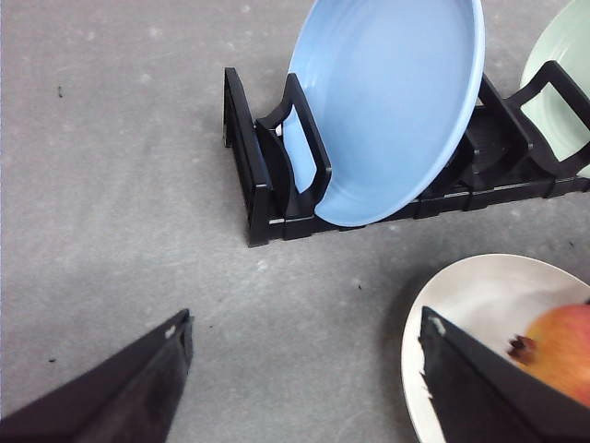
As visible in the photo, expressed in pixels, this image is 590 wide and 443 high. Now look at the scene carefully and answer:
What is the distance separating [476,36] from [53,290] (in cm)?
32.1

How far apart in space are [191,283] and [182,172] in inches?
4.27

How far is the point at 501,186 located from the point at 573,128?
10.5 cm

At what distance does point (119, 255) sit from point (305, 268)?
5.64 inches

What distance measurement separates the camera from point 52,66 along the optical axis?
0.415 metres

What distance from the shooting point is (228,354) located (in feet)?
0.962

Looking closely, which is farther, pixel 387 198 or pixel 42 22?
pixel 42 22

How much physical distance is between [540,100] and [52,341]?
1.602 ft

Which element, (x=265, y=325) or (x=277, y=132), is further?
(x=277, y=132)

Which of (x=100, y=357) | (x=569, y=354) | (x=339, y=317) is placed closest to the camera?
(x=569, y=354)

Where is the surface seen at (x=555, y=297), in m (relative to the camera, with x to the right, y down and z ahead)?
(0.208, 0.064, 0.352)

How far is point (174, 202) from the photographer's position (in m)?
0.353

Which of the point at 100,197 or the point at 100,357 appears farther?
the point at 100,197

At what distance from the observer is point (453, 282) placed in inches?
13.05

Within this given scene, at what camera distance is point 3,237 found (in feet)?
1.023

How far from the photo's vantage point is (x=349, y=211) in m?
0.319

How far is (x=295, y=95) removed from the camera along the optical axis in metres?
0.343

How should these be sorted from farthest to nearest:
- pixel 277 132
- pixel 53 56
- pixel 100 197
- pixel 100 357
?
pixel 53 56
pixel 277 132
pixel 100 197
pixel 100 357

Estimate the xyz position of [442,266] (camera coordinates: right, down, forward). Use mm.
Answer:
(117, 39, 363)

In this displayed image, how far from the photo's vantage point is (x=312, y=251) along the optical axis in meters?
0.350

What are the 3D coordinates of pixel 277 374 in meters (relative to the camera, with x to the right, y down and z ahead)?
(-0.021, 0.106, 0.292)

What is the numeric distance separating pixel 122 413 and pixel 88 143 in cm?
34.5

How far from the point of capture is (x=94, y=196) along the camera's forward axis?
0.344 meters
